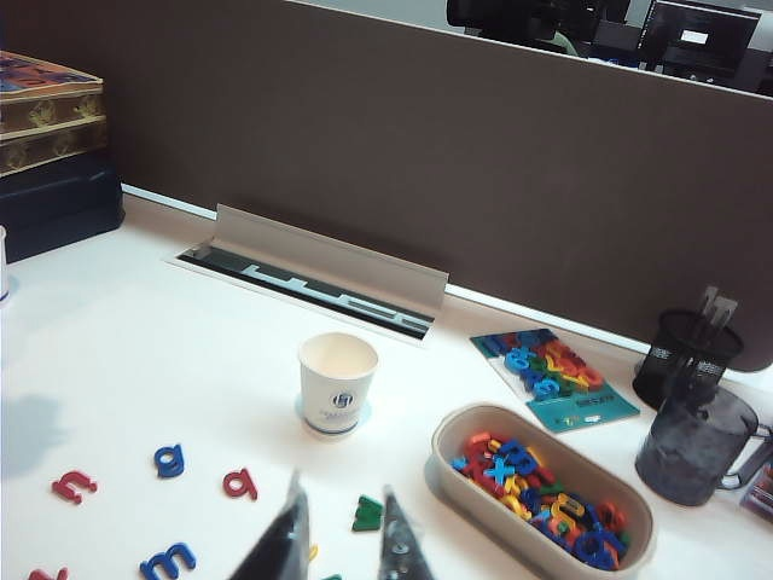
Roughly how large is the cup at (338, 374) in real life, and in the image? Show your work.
True span ~ 9.4 cm
Edges: (338, 332), (338, 433)
Apparent span = 433 - 332 = 101 px
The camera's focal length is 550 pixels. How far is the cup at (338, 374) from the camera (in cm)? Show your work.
Distance from the camera = focal length * true span / apparent span = 550 * 9.4 / 101 = 51.2 cm
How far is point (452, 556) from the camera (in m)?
0.438
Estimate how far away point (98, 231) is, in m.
0.796
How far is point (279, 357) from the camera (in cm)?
61.9
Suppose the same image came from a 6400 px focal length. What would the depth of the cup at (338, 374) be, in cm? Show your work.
Distance from the camera = focal length * true span / apparent span = 6400 * 9.4 / 101 = 595.6 cm
